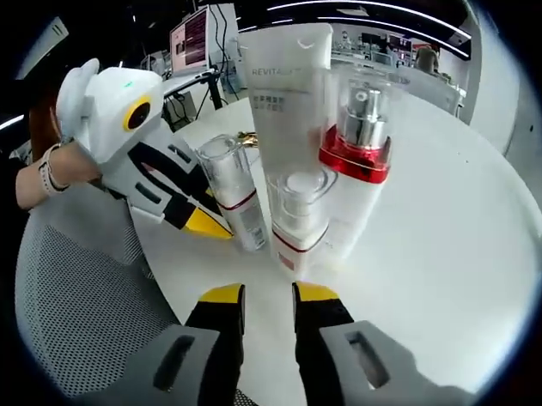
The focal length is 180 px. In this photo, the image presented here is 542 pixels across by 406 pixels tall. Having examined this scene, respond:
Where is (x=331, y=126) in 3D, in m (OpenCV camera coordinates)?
(0.030, -0.038, 0.081)

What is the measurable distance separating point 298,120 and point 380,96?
0.155 ft

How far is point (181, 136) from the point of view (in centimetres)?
41.2

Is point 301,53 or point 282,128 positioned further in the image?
point 282,128

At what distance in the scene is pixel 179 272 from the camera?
6.99 inches

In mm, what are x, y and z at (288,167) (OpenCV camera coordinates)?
(11, -23, 116)

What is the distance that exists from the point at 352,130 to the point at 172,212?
5.50 inches

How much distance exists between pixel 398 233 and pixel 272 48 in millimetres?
220

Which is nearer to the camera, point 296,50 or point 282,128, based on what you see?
point 296,50

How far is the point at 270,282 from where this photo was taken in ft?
0.536

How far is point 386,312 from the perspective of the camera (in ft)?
0.407

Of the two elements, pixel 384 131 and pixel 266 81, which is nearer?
pixel 384 131

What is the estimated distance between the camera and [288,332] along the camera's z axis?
0.130 meters

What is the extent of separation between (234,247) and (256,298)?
0.062m

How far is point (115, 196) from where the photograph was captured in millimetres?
108

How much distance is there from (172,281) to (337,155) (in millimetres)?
204

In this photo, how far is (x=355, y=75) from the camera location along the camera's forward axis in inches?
2.18

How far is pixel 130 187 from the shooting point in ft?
0.375

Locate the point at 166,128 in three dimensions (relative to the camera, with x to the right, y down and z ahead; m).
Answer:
(-0.102, -0.073, 0.145)

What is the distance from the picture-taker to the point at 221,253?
19.0 cm

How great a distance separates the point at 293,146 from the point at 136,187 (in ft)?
0.415

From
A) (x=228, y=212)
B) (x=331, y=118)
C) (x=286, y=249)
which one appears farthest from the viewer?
(x=228, y=212)

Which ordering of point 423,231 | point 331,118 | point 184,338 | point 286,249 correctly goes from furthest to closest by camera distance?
point 423,231, point 286,249, point 331,118, point 184,338
